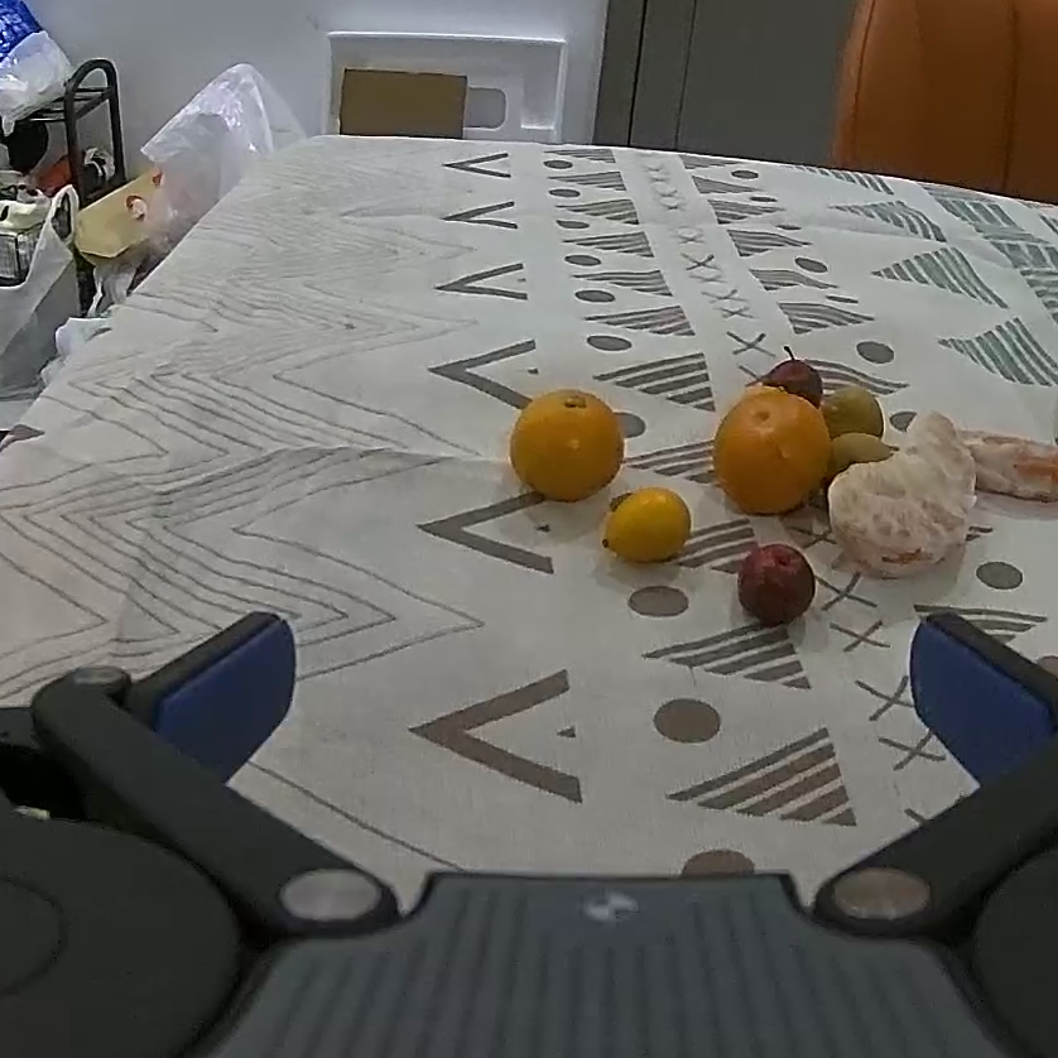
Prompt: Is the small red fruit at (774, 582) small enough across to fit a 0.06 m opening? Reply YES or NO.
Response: YES

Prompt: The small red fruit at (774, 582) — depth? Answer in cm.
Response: 28.6 cm

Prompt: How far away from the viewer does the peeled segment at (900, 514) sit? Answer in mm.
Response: 305 mm

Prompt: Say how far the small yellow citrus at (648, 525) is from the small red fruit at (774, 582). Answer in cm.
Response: 4.5 cm

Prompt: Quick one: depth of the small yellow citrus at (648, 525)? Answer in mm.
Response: 302 mm

